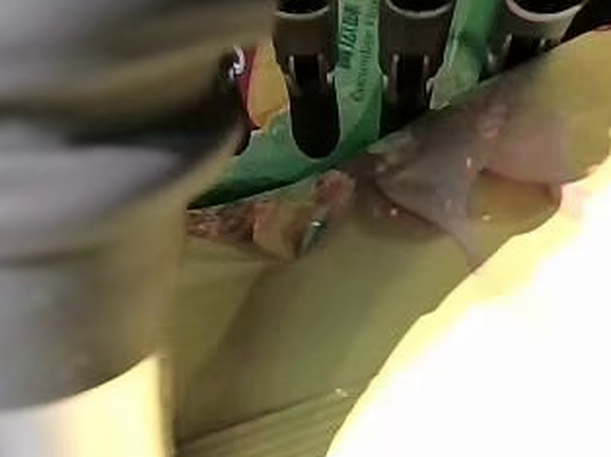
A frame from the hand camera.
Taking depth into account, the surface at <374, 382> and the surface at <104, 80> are 6.6 centimetres apart.
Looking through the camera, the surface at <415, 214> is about 11.7 centimetres away.
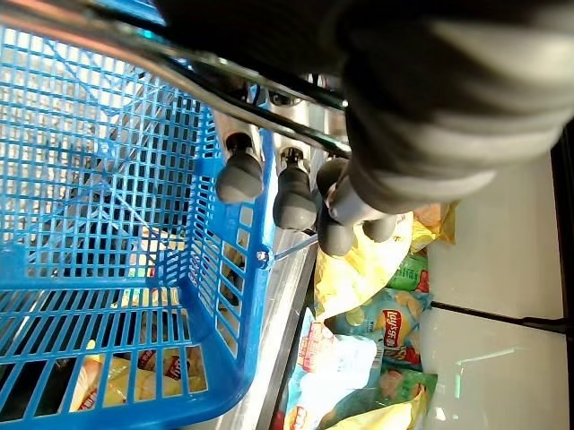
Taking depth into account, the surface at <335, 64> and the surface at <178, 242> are 36.6 centimetres apart.
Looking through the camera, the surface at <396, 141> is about 6.1 centimetres away.
